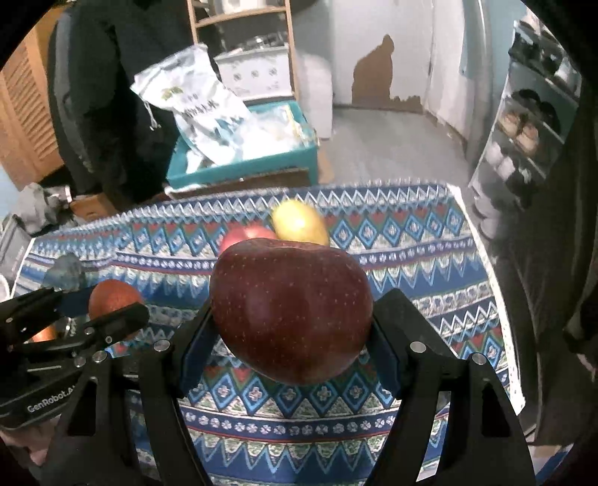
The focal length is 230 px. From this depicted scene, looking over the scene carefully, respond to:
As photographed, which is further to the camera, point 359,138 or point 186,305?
point 359,138

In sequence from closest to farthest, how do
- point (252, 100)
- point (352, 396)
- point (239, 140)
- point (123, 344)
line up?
point (352, 396)
point (123, 344)
point (239, 140)
point (252, 100)

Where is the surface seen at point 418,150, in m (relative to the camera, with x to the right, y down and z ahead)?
(0.711, -0.502, 1.051)

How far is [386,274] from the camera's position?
280 mm

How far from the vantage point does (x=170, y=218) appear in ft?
1.142

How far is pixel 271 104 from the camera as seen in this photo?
24.11 inches

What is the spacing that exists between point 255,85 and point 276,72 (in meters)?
0.078

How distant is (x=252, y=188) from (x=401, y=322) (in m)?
0.424

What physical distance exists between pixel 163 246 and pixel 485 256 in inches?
19.28

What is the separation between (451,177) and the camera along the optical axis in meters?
0.916

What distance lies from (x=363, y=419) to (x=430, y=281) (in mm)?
189

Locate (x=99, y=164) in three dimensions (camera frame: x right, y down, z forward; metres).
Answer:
(-0.547, -0.223, 0.469)

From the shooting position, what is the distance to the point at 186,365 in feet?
0.216

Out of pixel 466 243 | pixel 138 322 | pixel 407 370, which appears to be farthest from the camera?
pixel 466 243

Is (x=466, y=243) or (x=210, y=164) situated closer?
(x=466, y=243)

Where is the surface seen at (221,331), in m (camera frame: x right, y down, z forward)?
(-0.028, 0.037, 0.087)

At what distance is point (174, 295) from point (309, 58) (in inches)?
39.71

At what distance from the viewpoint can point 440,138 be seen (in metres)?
1.130

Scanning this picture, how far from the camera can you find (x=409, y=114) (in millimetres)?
1325

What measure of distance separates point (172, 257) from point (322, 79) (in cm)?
97.7

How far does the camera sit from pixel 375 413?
0.585 ft

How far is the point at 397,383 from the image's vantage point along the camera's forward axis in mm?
60

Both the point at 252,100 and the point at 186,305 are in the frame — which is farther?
the point at 252,100
